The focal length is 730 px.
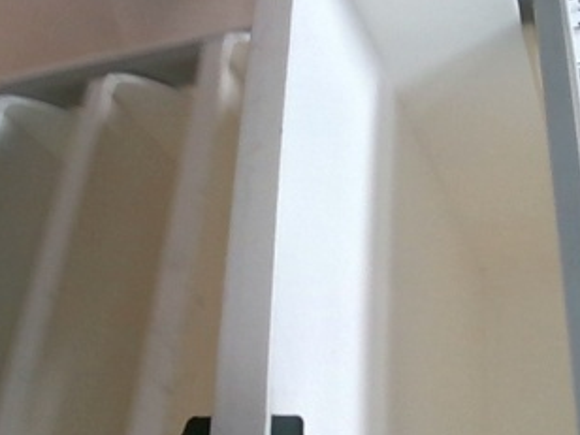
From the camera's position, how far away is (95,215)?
0.312 metres

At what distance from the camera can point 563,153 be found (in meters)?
0.235

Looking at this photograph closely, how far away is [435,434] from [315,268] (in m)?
0.104

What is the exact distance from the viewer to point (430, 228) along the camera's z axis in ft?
1.069

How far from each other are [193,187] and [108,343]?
2.99 inches

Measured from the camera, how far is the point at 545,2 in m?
0.268

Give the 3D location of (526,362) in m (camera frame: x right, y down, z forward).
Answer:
(0.109, 0.067, 0.340)

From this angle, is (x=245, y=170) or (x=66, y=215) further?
(x=66, y=215)

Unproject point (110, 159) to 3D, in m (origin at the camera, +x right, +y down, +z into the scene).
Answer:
(-0.080, -0.026, 0.324)

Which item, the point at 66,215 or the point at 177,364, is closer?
the point at 177,364

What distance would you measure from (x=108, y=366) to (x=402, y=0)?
0.183 m

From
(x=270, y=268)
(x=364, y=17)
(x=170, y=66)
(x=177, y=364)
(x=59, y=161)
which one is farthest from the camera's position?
(x=59, y=161)

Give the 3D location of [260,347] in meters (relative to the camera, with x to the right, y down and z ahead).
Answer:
(-0.006, 0.026, 0.150)

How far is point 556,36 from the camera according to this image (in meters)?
0.259

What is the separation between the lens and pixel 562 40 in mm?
257

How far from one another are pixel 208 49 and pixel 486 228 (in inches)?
6.29

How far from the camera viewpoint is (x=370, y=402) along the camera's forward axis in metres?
0.249

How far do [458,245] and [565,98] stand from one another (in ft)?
0.402

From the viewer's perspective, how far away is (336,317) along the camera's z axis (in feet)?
0.778

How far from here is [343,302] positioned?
0.803 feet

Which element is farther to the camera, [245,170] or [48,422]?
[48,422]

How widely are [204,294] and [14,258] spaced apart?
0.431ft

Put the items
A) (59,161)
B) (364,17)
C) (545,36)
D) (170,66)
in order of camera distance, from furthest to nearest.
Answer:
(59,161), (170,66), (364,17), (545,36)
